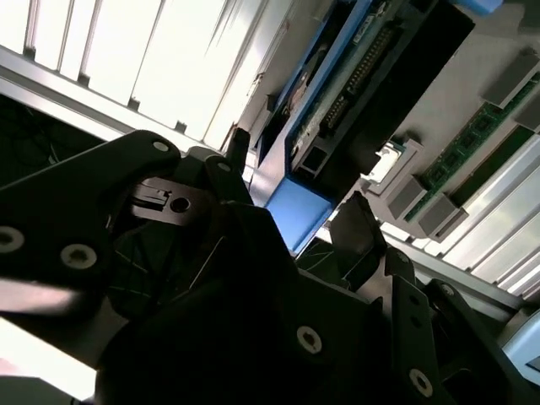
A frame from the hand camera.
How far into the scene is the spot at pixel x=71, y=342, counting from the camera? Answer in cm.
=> 5.8
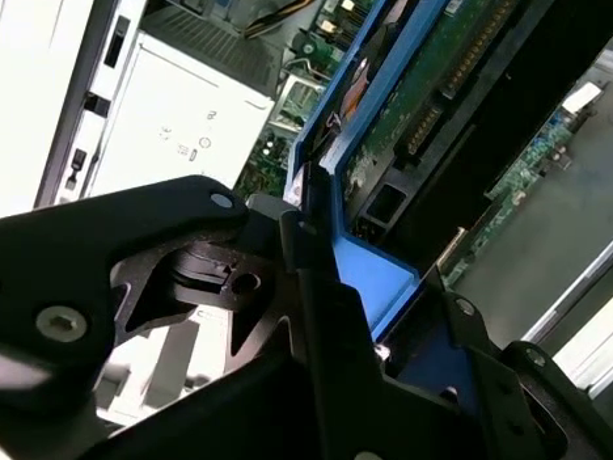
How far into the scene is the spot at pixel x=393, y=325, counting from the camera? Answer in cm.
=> 13.7
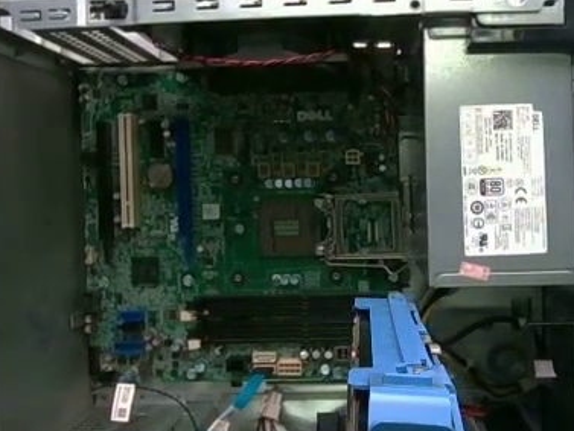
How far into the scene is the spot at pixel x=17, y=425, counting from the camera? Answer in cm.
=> 39.0
